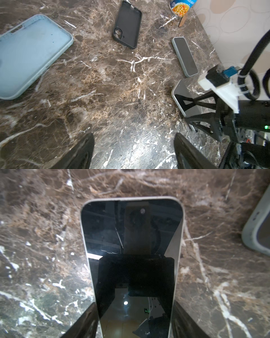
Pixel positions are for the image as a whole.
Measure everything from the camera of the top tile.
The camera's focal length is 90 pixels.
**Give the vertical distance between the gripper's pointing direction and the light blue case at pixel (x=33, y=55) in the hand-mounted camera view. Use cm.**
In the wrist view, the vertical jog that puts the tool tip in line with the light blue case at pixel (x=33, y=55) is 5.5 centimeters up.

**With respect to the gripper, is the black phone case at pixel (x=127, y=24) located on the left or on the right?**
To reach the black phone case at pixel (x=127, y=24), the hand has to go left.

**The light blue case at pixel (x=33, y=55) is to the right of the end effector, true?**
no

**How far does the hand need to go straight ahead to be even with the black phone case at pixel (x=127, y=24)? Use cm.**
To be level with the black phone case at pixel (x=127, y=24), the gripper must still advance 26.5 centimeters.

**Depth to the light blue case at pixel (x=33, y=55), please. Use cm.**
The scene depth at the light blue case at pixel (x=33, y=55) is 17.0 centimeters.

